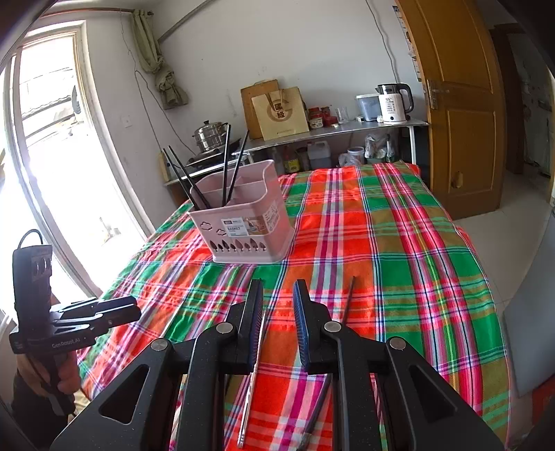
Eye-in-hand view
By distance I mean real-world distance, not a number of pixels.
distance from point (x=191, y=309) to point (x=290, y=163) is roughly 1407 millimetres
From point (x=153, y=102) to point (x=429, y=171) it is 2088 millimetres.
Relative to the camera, point (x=290, y=163) sits at a depth of 1532 millimetres.
